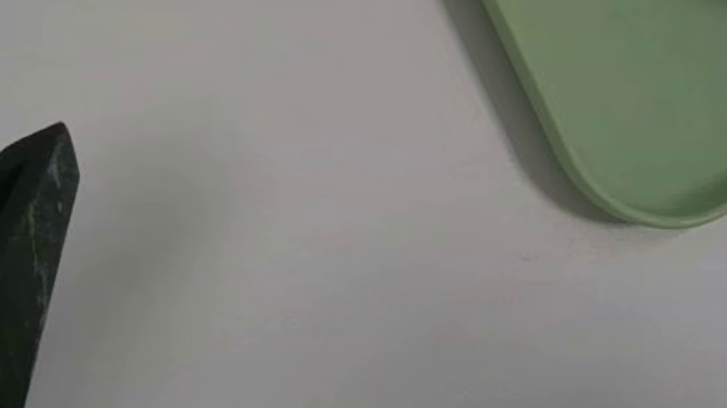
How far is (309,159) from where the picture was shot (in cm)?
23.6

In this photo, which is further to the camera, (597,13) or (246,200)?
(597,13)

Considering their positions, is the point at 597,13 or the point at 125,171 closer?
the point at 125,171

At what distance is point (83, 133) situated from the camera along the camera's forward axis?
224 millimetres

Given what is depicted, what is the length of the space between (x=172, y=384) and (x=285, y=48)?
0.299 ft

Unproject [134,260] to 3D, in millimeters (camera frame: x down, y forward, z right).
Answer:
(14, 224, -57)

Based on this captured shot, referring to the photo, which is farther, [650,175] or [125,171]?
[650,175]

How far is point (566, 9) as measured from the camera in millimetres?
252

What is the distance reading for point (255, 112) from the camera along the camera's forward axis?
0.766 feet

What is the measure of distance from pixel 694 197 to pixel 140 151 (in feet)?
0.500

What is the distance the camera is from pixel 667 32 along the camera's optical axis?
25.8 centimetres

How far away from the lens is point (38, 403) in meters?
0.217

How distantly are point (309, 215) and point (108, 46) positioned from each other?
0.219 ft

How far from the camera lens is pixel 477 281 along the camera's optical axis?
0.798ft

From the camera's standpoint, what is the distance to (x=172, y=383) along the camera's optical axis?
22.4cm

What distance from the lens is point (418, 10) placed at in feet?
0.804

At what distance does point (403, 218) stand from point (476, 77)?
4.4 cm

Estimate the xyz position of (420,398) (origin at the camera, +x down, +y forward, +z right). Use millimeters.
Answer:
(51, 238, 15)

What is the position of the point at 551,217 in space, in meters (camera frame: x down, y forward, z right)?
(0.004, 0.249, 0.051)

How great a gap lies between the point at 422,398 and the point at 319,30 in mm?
101

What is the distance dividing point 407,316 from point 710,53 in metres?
0.117
